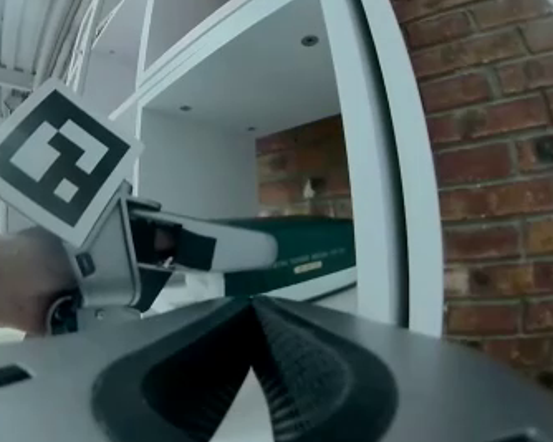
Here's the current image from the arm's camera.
Between the pack at (x=287, y=245) and the spot at (x=287, y=255), the distance is 0.3 inches.
Going straight from the spot at (x=199, y=143) to the spot at (x=451, y=181) covers 15.1 inches.
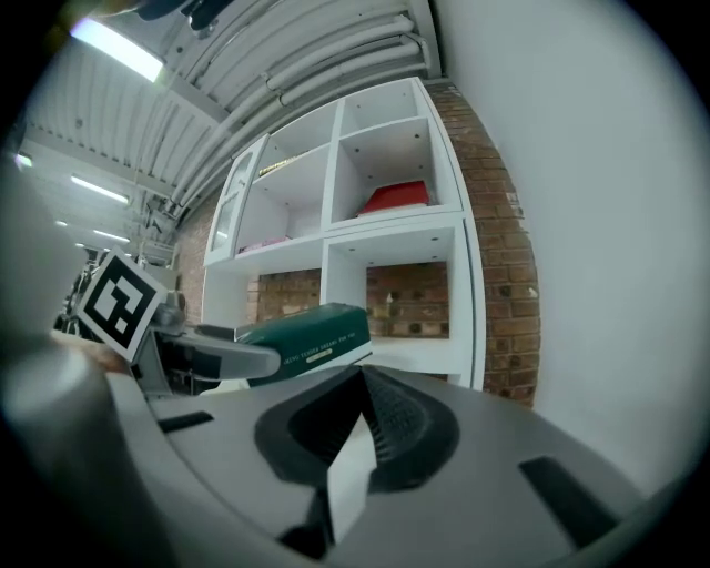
Between the pack at (x=312, y=338) and the spot at (x=373, y=376), the distance is 4.0 inches.
Going straight from the spot at (x=297, y=359) to the spot at (x=376, y=237) covers 10.0 inches.
